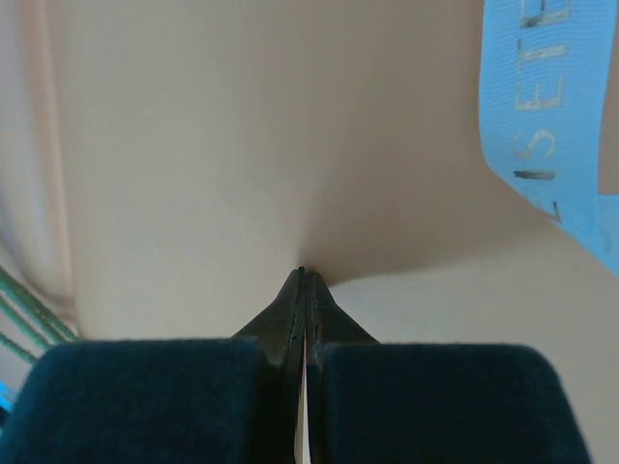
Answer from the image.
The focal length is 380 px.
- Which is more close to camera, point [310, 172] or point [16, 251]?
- point [310, 172]
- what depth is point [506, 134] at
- 9.3 cm
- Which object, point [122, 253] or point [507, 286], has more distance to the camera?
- point [122, 253]
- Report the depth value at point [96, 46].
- 12.9 cm
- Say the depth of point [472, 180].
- 10.7 cm
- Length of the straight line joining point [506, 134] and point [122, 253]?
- 17.7 cm
